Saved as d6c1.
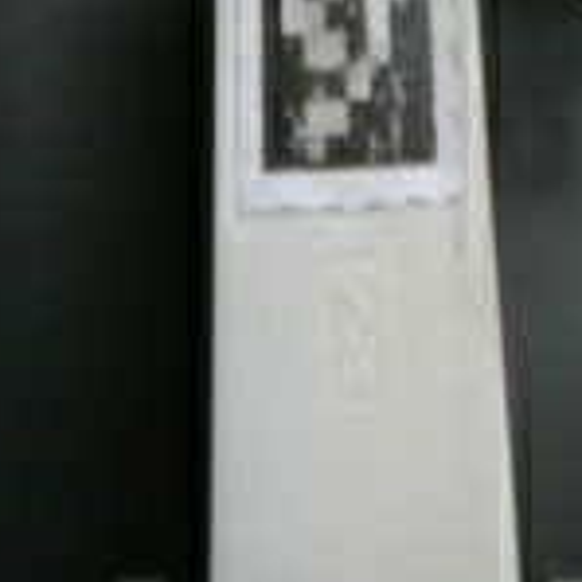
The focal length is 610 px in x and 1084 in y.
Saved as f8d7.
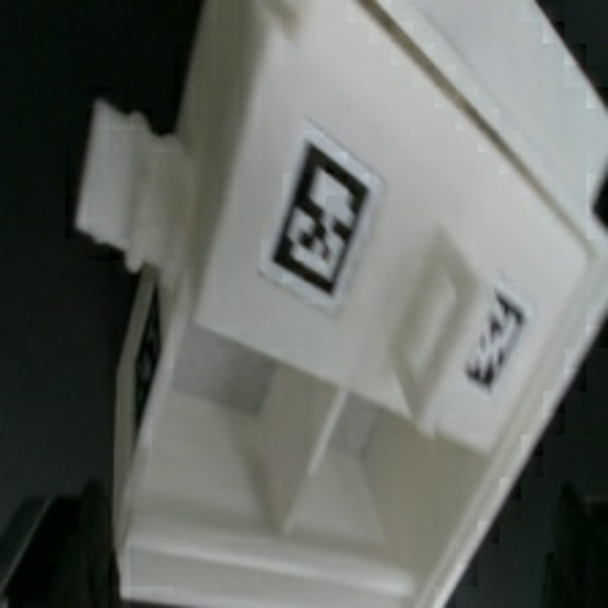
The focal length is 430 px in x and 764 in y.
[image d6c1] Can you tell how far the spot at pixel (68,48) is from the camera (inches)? 4.6in
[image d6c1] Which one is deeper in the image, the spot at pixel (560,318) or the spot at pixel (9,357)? the spot at pixel (560,318)
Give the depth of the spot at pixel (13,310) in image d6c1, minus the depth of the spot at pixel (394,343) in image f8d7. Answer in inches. -0.9in
